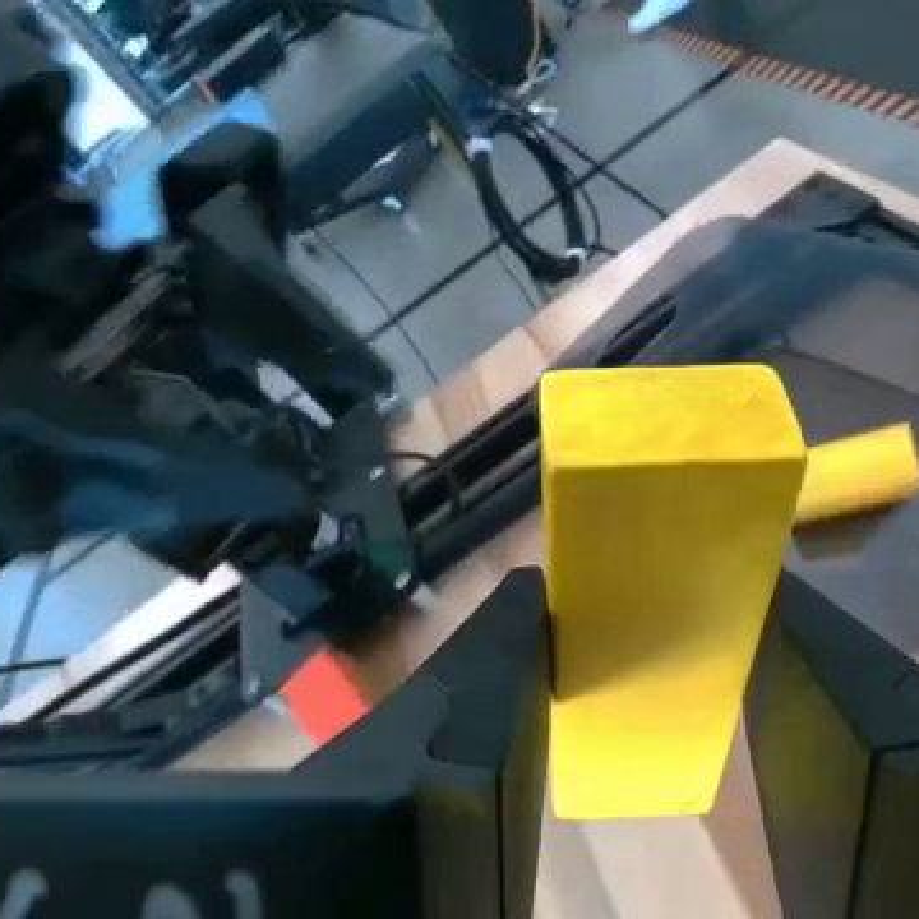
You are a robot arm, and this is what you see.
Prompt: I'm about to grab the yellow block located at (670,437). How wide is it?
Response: 2.4 cm

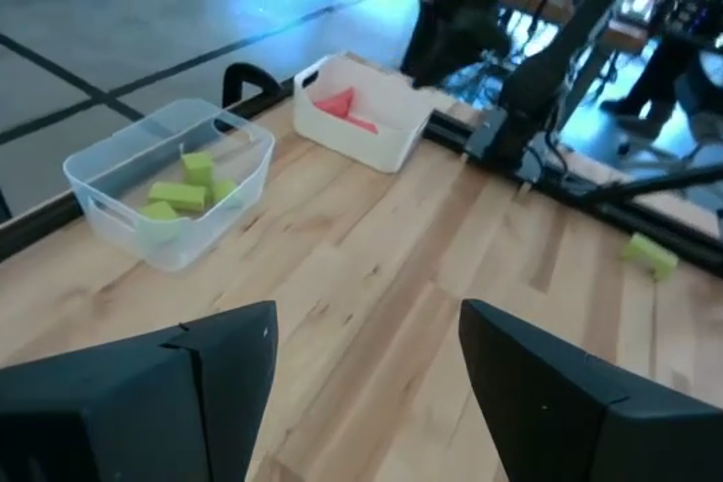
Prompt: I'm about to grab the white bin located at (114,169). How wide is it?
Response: 21.9 cm

